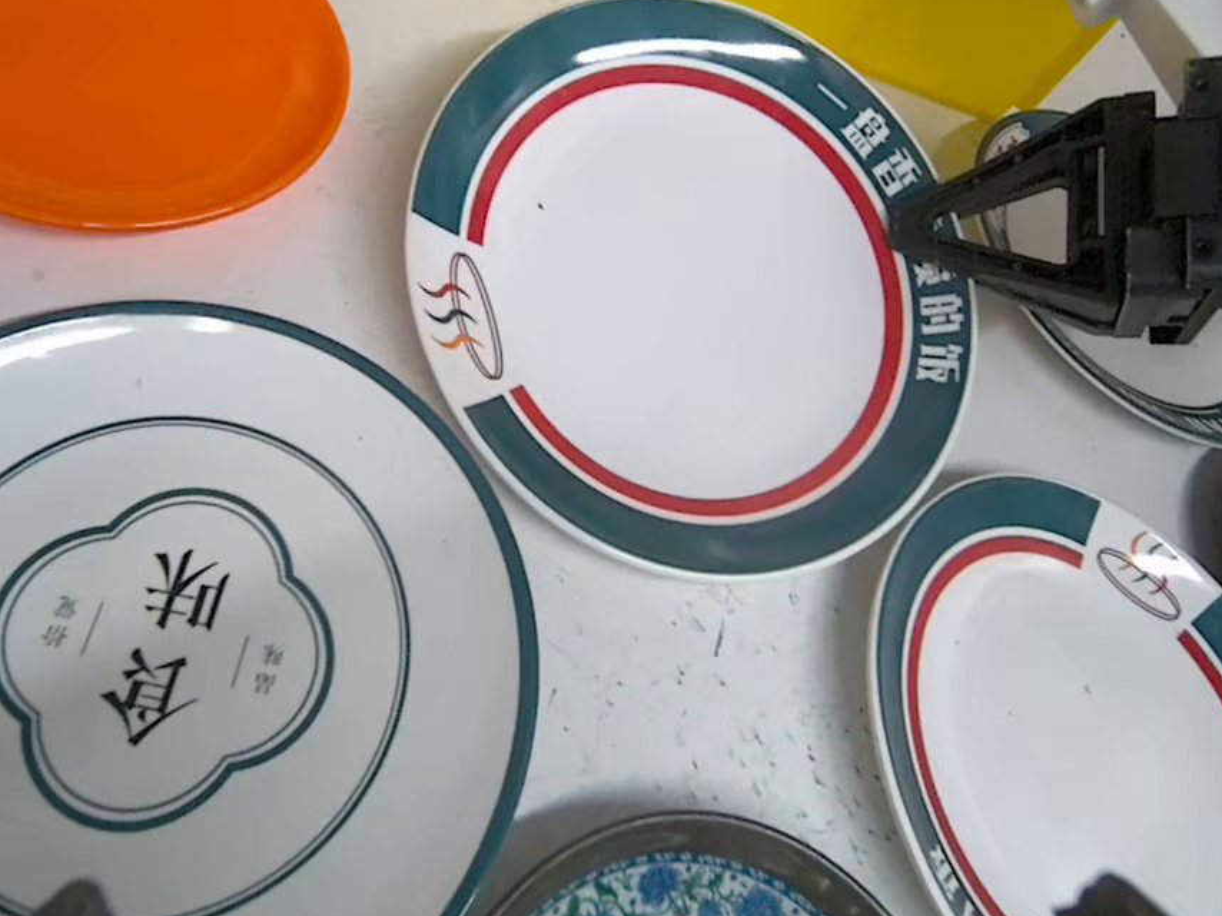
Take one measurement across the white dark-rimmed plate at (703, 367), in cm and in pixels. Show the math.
Actual span: about 21.4 cm
Opposite edges: (601, 1), (773, 573)
Span in the image = sqrt((773 - 601)^2 + (573 - 1)^2) = 597 px
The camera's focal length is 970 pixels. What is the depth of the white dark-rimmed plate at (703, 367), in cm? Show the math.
Depth = focal length * actual span / span in the image = 970 * 21.4 / 597 = 34.8 cm
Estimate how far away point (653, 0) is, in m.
0.383
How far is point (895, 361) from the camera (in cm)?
35.9
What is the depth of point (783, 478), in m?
0.328
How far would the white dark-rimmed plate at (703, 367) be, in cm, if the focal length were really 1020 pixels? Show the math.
Depth = focal length * actual span / span in the image = 1020 * 21.4 / 597 = 36.6 cm
